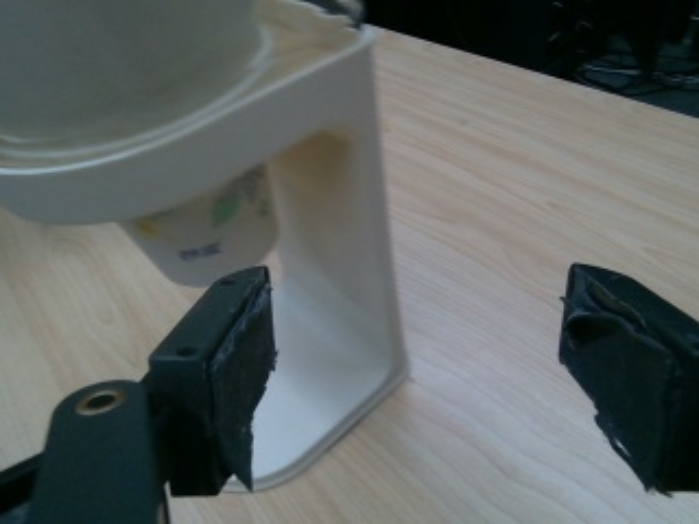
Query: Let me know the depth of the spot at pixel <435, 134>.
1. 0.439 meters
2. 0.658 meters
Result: 1. 0.439 meters
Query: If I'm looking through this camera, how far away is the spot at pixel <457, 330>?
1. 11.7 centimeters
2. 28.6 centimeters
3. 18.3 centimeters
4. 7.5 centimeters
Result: 2. 28.6 centimeters
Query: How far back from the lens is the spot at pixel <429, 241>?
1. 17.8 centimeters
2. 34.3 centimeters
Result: 2. 34.3 centimeters
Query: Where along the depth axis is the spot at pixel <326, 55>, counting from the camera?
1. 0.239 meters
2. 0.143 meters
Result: 2. 0.143 meters
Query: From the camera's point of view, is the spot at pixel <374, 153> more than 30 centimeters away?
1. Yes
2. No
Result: 2. No
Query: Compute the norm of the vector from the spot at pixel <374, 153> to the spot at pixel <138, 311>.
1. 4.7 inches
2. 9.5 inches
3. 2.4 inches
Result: 2. 9.5 inches
